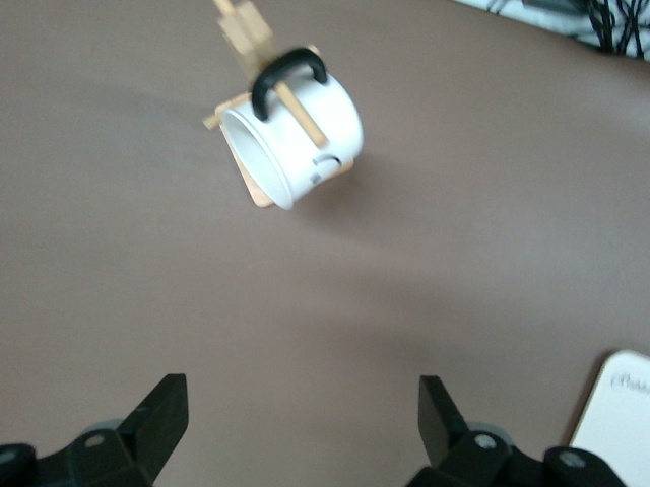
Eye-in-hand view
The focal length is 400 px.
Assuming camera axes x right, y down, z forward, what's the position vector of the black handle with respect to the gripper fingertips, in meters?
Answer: (-0.009, -0.197, 0.111)
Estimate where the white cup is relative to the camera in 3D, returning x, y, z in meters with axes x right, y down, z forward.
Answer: (-0.038, -0.072, 0.294)
